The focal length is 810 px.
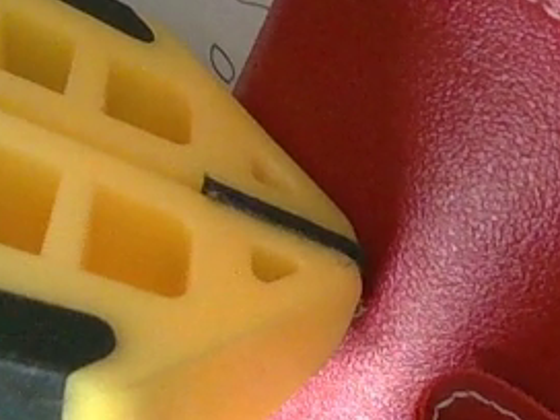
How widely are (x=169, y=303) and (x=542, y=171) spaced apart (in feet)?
0.130

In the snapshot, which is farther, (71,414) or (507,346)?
(507,346)

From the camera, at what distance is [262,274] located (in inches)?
3.32

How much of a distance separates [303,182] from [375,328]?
20mm

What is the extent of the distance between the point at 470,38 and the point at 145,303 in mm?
41

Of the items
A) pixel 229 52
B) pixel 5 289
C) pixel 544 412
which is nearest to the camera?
pixel 5 289

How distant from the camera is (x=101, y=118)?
0.083m

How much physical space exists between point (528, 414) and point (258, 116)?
0.047 metres

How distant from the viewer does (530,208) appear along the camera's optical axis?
0.273ft

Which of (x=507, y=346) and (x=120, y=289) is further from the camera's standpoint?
(x=507, y=346)

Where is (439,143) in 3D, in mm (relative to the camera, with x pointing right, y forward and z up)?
(17, 87, 7)

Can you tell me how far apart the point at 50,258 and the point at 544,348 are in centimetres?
5.2

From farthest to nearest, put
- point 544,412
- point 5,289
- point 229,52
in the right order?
point 229,52 → point 544,412 → point 5,289

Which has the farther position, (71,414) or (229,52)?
(229,52)

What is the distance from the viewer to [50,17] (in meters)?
0.088

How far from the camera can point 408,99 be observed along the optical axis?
3.43 inches

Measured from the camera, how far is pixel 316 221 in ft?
0.300

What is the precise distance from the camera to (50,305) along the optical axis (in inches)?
2.54

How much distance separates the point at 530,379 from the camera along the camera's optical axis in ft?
0.293

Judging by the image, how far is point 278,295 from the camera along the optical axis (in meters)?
0.080

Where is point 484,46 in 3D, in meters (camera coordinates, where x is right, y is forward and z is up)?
(0.021, 0.081, 0.017)

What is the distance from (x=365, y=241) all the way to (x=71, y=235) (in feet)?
0.122

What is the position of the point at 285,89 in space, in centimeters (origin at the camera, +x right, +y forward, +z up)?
(0.1, 9.6, 1.4)
